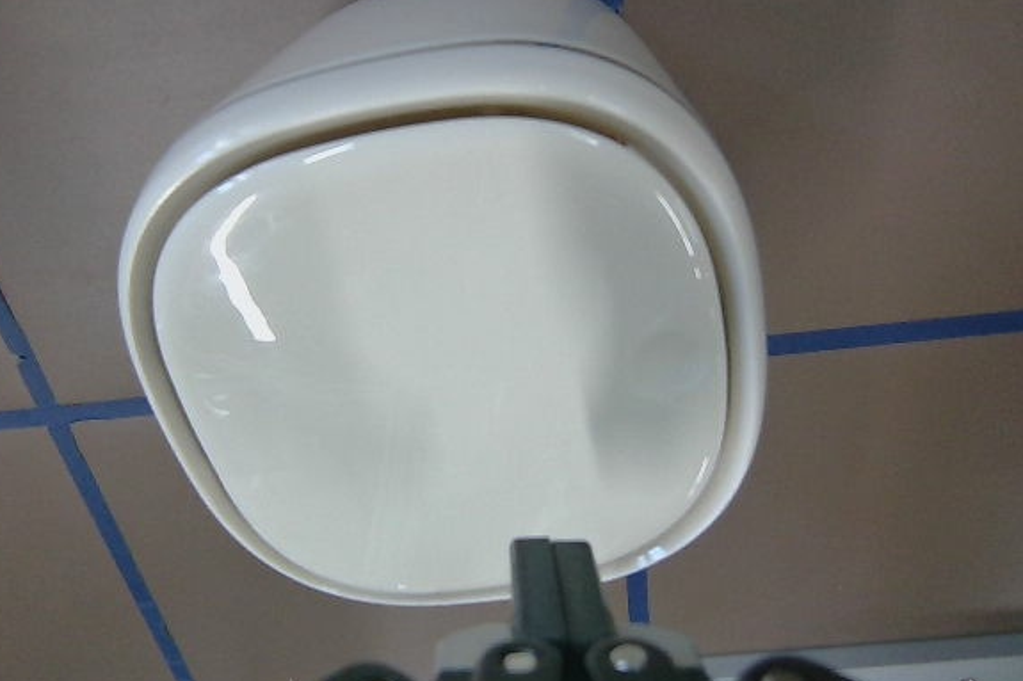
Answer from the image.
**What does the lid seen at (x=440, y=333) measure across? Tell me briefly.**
4.4 inches or so.

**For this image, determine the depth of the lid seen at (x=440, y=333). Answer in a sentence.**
The lid seen at (x=440, y=333) sits about 6.3 inches away.

